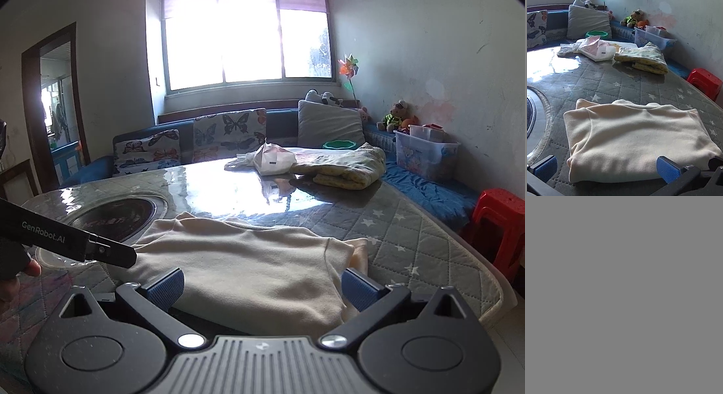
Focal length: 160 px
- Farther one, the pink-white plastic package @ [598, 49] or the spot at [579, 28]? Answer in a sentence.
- The spot at [579, 28] is the more distant one.
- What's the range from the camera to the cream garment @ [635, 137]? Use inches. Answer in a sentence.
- It's 9.5 inches away.
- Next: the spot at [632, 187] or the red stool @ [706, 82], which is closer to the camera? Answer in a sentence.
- The spot at [632, 187] is closest.
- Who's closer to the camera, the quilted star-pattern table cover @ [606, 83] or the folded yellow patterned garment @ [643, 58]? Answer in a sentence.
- The quilted star-pattern table cover is the nearer one.
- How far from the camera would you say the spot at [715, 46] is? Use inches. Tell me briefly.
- 51.0 inches.
